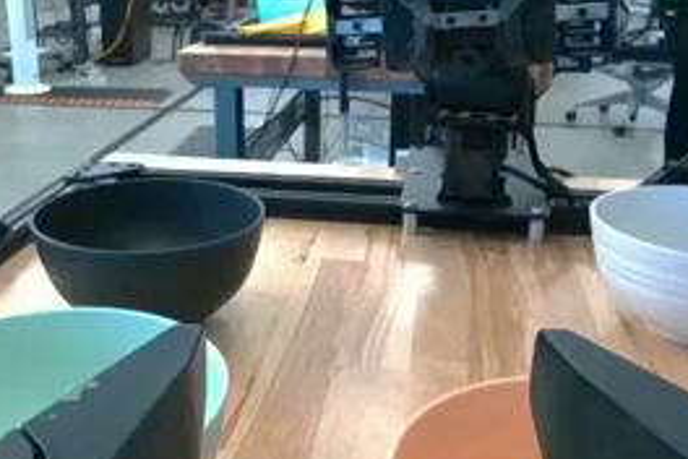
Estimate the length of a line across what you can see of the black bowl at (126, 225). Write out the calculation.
Physical size ~ 14.8 cm
Opposite edges: (31, 224), (252, 260)
Size in pixels = sqrt((252 - 31)**2 + (260 - 224)**2) = 224 px
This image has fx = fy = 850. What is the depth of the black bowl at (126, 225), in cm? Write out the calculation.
Depth = focal length * physical size / size in pixels = 850 * 14.8 / 224 = 56.2 cm
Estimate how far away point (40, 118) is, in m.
4.80
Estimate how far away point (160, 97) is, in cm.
496.4
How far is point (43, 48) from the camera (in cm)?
549.0
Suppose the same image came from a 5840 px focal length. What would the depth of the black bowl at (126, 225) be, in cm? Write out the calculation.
Depth = focal length * physical size / size in pixels = 5840 * 14.8 / 224 = 385.9 cm
